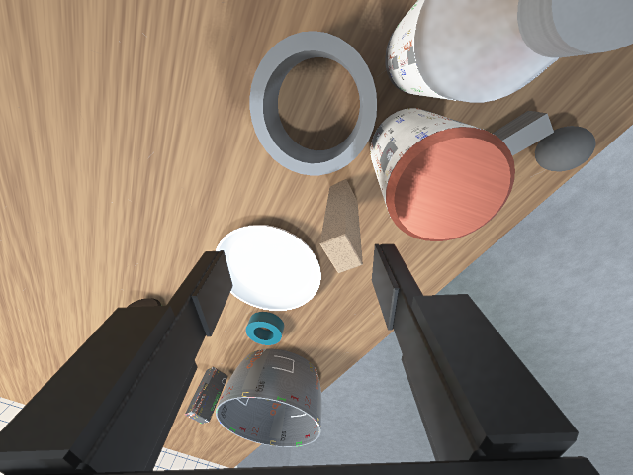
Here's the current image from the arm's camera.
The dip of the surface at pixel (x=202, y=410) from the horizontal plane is 89°.
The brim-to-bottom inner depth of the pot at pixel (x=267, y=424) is 3.1 inches.
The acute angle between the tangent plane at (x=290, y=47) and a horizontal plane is 1°.
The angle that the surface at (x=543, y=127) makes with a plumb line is 90°.
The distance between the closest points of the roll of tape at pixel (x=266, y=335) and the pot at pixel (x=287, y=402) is 1.2 inches.
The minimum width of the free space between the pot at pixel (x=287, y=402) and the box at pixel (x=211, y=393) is 1.1 inches.
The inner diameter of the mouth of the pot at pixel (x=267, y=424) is 6.6 inches.
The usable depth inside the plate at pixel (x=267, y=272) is 0.5 inches.
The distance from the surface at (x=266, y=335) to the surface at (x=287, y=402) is 3.8 inches.
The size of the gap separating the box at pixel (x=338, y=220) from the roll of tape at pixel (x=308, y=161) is 0.9 inches.
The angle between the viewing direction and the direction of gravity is 32°.
